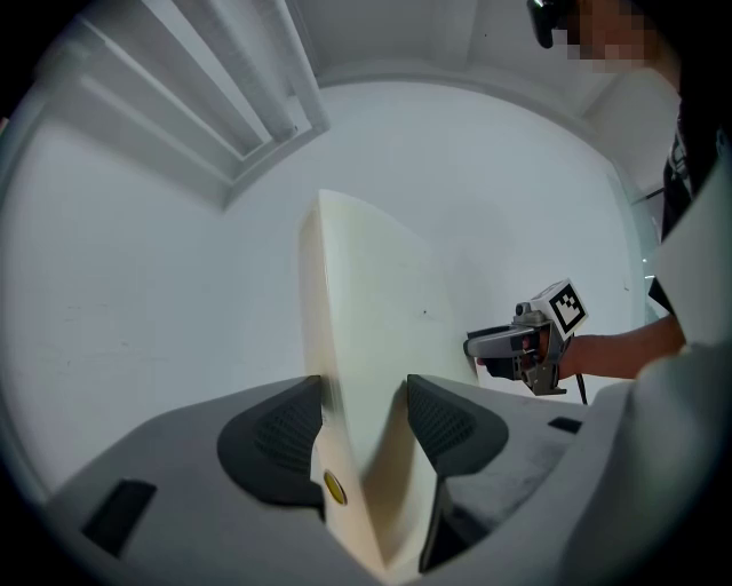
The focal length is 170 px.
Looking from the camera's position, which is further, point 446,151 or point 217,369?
point 217,369

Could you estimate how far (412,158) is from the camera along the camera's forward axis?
0.501 m

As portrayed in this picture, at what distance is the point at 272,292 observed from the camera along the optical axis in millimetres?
562

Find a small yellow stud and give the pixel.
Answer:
(334,486)

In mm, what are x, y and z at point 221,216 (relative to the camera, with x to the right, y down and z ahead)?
(-670, -350, 618)

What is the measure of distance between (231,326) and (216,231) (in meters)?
0.436

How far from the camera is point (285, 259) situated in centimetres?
55.8

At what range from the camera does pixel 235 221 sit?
0.606 metres

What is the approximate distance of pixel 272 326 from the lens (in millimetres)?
559

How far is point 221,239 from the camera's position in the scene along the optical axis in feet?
2.015

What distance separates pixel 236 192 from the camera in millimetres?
617

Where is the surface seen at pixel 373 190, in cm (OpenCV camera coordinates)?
(2.1, -33.7, 51.9)

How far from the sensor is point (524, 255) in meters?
0.438

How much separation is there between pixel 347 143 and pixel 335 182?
19.1cm

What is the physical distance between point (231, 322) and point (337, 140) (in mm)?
844

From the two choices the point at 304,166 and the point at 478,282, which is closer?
the point at 478,282

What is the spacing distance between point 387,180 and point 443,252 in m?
0.302

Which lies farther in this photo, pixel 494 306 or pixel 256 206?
pixel 256 206
